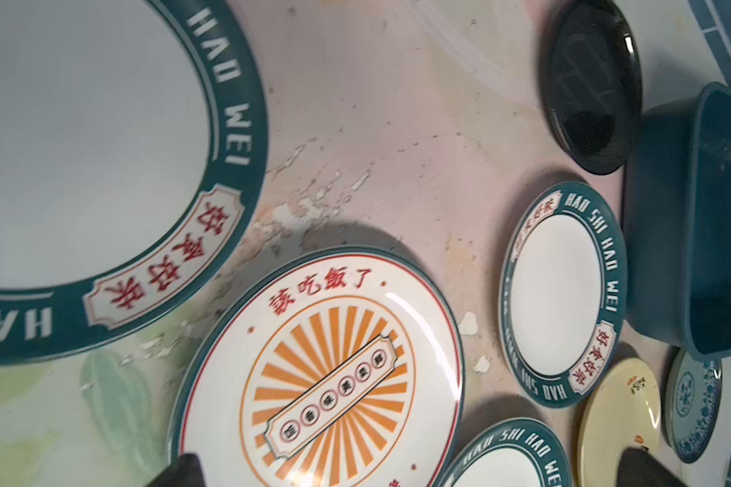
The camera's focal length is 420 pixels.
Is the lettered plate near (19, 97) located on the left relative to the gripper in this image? Yep
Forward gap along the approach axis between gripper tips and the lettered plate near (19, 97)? 11.6cm
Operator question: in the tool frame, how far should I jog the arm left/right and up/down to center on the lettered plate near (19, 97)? Left by 15.7cm, then up by 5.5cm
